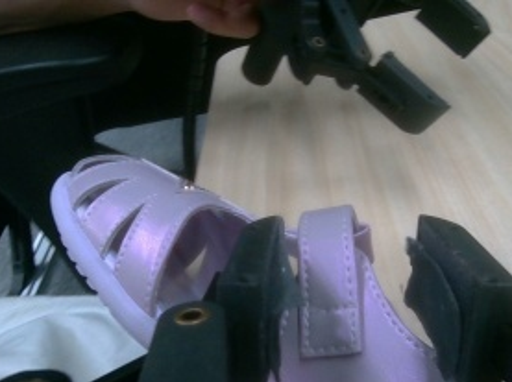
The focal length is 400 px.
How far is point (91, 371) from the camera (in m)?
0.257
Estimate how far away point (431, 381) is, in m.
0.083
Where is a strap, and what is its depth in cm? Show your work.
Location: (329, 312)
Opposite edges: (300, 282), (359, 282)
Size in the image = 359 − 300 = 59 px
Actual size ≈ 1.4 cm
Distance from the camera = focal length × actual size / size in the image = 400 × 1.4 / 59 = 9.5 cm
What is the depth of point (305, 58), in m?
0.181
